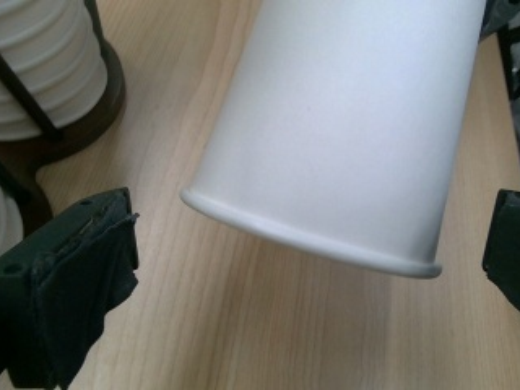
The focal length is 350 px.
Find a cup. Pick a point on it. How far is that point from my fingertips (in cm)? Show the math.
Where the fingertips would meet: at (303, 218), depth ≈ 11.4 cm
Cup: at (322, 174), depth ≈ 7.4 cm
Forward = object depth − fingertip depth = 7.4 − 11.4 = -4.0 cm
Right of the fingertips ≈ 0.1 cm
Down from the fingertips ≈ -1.2 cm
Total distance = √(forward² + right² + down²) = √((-4.0)² + 0.1² + (-1.2)²) = 4.2 cm
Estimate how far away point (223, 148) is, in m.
0.083
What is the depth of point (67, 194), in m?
0.188
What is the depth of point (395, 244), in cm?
8.4
